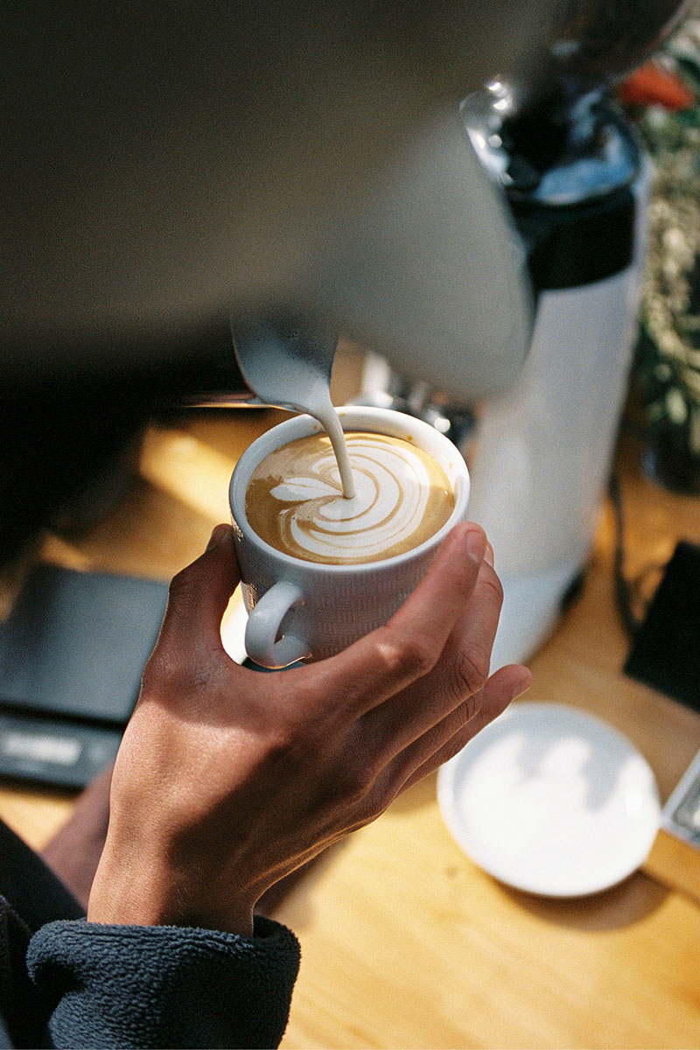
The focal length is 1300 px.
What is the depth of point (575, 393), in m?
0.783
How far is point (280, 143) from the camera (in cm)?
37.5
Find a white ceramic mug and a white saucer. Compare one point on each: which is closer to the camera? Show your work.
White ceramic mug: at (330, 589), depth ≈ 50.7 cm
White saucer: at (551, 800), depth ≈ 77.6 cm
Comparison: 50.7 < 77.6
Closer: white ceramic mug
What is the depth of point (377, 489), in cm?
55.9
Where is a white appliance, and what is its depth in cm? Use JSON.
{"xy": [561, 361], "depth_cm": 75.9}
